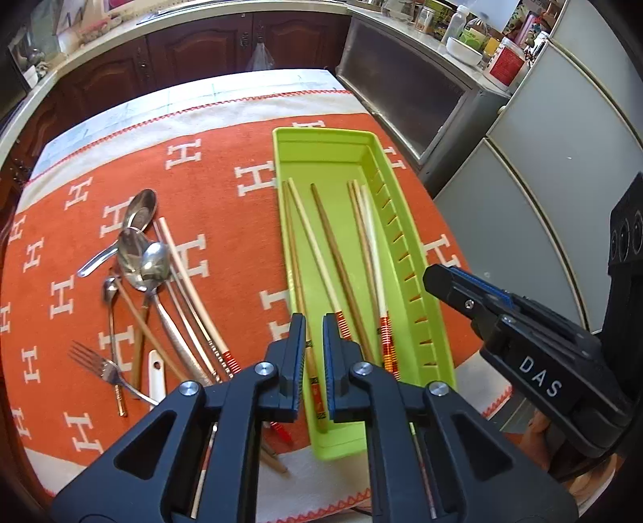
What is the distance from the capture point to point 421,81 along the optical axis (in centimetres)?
53.2

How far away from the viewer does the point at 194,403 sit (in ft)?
0.20

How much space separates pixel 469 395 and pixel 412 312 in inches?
4.82

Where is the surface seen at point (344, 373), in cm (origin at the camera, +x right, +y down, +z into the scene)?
(1.0, 4.2, 8.0)

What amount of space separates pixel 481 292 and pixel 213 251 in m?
0.21

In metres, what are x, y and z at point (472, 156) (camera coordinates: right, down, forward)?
(0.406, -0.249, 0.510)

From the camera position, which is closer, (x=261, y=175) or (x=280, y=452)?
(x=280, y=452)

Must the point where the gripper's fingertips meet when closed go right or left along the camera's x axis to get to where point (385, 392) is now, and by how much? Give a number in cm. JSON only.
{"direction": "right", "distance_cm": 2.3}

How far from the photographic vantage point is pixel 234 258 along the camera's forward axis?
218 millimetres

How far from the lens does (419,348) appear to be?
19.5cm

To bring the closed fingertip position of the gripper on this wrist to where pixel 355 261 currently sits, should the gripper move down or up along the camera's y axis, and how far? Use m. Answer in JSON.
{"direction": "up", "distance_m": 0.027}

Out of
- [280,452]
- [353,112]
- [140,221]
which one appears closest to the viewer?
[280,452]

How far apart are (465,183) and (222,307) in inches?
25.55

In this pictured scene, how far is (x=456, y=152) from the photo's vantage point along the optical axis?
58.0cm

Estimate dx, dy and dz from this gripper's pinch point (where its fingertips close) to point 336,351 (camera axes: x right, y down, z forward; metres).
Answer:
(0.009, 0.003, -0.040)

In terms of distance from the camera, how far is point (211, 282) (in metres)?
0.20

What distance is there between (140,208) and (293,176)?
6.88 inches

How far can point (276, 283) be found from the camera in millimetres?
216

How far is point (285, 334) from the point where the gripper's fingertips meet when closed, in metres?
0.08

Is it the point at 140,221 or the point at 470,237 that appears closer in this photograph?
the point at 140,221

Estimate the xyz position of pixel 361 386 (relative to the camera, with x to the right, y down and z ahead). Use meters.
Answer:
(0.016, 0.045, 0.075)

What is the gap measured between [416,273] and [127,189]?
330 mm

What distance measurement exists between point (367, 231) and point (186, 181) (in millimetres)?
208

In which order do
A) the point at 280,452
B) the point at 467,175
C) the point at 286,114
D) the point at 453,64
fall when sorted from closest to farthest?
the point at 280,452, the point at 286,114, the point at 453,64, the point at 467,175

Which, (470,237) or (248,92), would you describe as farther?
(470,237)

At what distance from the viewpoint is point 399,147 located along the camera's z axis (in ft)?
2.36

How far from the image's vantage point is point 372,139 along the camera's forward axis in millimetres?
263
